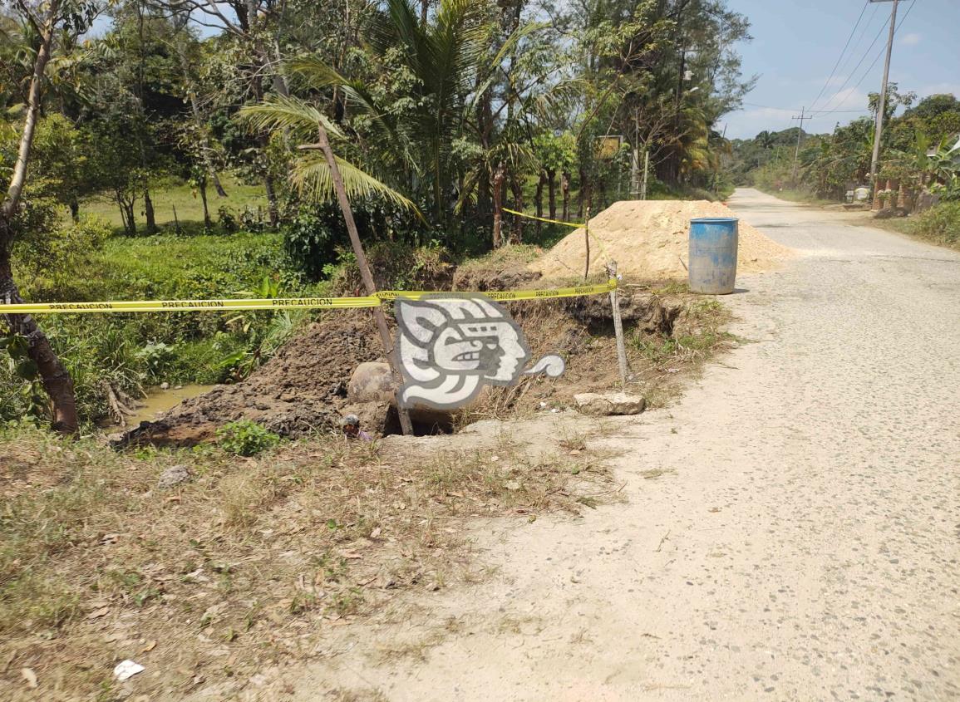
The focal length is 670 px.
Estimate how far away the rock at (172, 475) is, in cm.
439.8
